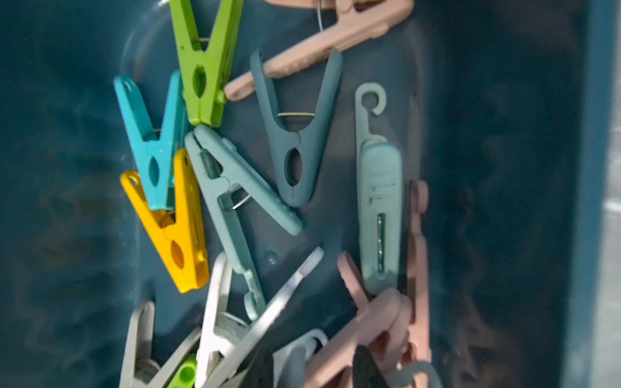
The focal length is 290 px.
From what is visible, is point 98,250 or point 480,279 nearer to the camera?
point 480,279

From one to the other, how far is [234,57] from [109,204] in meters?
0.081

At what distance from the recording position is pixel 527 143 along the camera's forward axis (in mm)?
71

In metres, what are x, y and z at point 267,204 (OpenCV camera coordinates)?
(-0.017, 0.004, 0.116)

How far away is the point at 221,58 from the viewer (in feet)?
0.383

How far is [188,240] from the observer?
122 mm

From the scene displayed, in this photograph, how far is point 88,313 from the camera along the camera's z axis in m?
0.120

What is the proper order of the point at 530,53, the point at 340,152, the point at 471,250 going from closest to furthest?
the point at 530,53
the point at 471,250
the point at 340,152

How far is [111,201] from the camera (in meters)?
0.128

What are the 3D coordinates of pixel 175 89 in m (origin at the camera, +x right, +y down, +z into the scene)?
(-0.056, -0.040, 0.119)

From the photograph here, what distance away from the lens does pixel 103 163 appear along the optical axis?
0.124 metres

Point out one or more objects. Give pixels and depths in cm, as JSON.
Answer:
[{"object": "pink clothespin", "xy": [337, 364], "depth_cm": 10.2}]

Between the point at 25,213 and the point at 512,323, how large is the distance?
152mm

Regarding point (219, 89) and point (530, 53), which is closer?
point (530, 53)

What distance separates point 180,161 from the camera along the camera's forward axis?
12.0 centimetres

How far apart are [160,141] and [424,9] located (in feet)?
0.380

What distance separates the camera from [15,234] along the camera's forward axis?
0.095m

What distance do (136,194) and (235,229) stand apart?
0.044m
